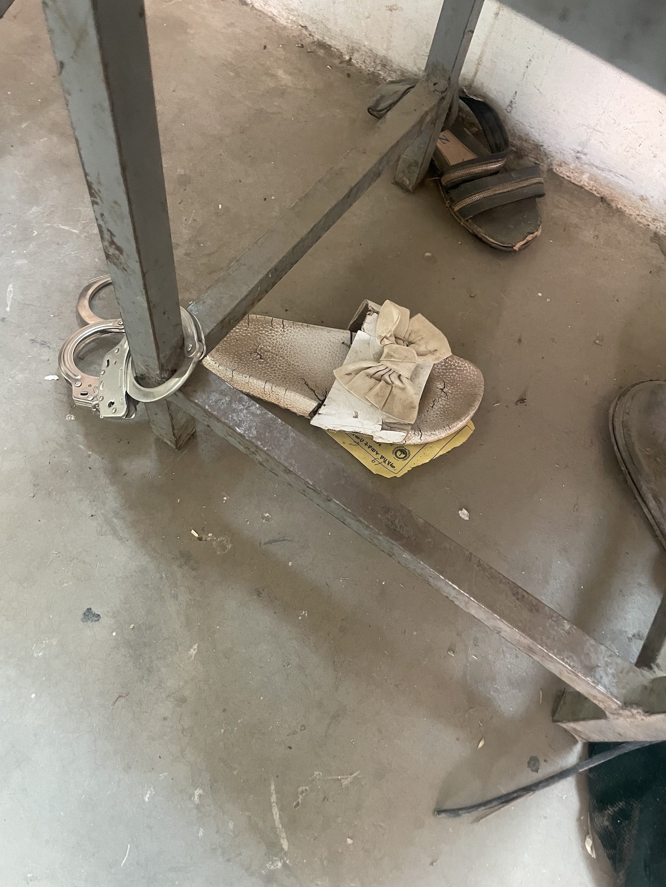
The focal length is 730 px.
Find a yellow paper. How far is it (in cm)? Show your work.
Location: (397, 452)
Edges: (333, 439), (466, 439)
Span in pixels = 466 - 333 = 133 px
True span: about 11.9 cm
Distance = focal length * true span / span in pixels = 730 * 11.9 / 133 = 65.3 cm
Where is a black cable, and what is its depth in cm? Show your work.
Location: (542, 782)
Edges: (435, 814), (653, 742)
Span in pixels = sqrt((653 - 435)^2 + (814 - 742)^2) = 230 px
True span: about 17.3 cm
Distance = focal length * true span / span in pixels = 730 * 17.3 / 230 = 54.9 cm
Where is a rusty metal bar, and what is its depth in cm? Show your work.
Location: (413, 544)
Edges: (186, 385), (633, 697)
Span in pixels = sqrt((633 - 186)^2 + (697 - 385)^2) = 545 px
True span: about 36.7 cm
Distance = focal length * true span / span in pixels = 730 * 36.7 / 545 = 49.2 cm
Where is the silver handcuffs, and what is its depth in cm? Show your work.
Location: (118, 362)
Edges: (58, 355), (193, 369)
Span in pixels = sqrt((193 - 58)^2 + (369 - 355)^2) = 136 px
True span: about 10.6 cm
Distance = focal length * true span / span in pixels = 730 * 10.6 / 136 = 56.9 cm
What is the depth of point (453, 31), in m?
0.668
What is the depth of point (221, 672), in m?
0.557
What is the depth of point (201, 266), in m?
0.712
